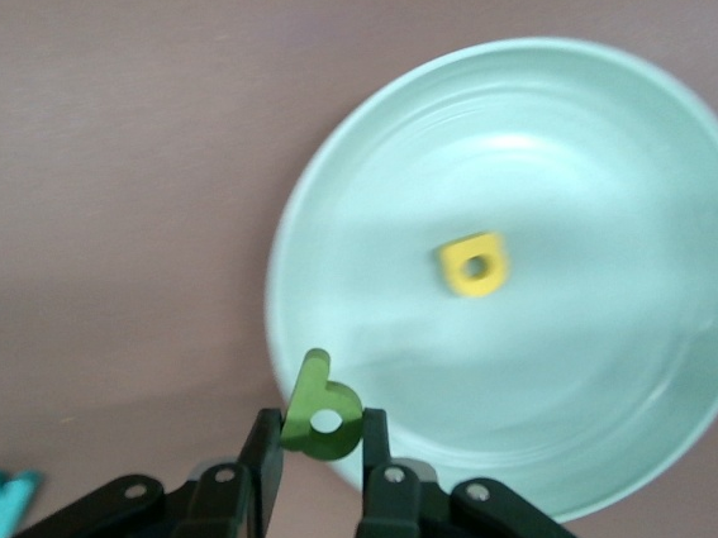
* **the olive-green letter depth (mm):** 151
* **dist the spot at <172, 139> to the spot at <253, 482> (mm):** 138
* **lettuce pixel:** Not visible.
